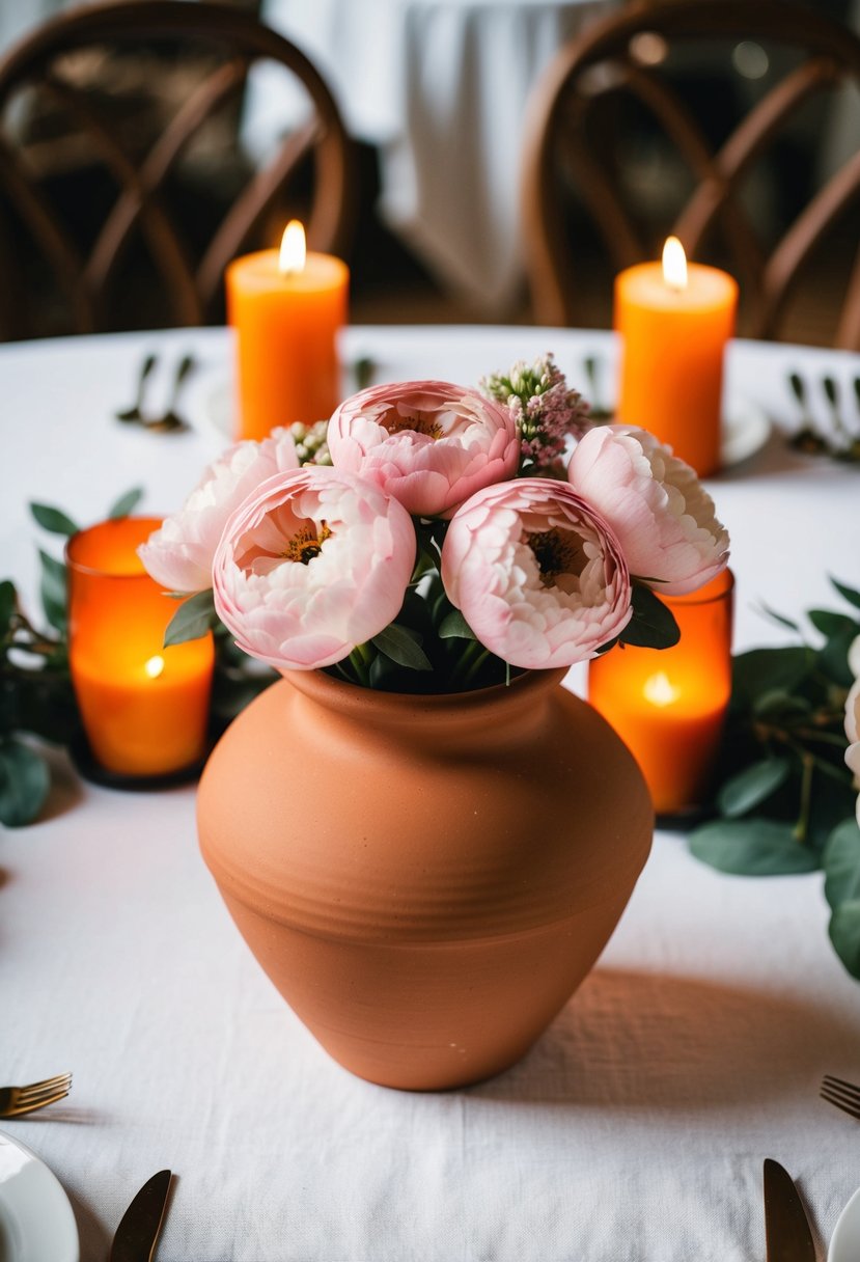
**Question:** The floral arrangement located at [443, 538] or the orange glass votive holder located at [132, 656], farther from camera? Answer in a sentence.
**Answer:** Comparing how far the floral arrangement located at [443, 538] and the orange glass votive holder located at [132, 656] are from the camera, the farther is the orange glass votive holder.

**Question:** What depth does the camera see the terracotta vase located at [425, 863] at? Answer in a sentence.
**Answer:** Measured from the camera, the terracotta vase located at [425, 863] is 911 mm away.

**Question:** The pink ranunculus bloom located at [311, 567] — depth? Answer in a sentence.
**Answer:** Measured from the camera, the pink ranunculus bloom located at [311, 567] is 863 mm away.

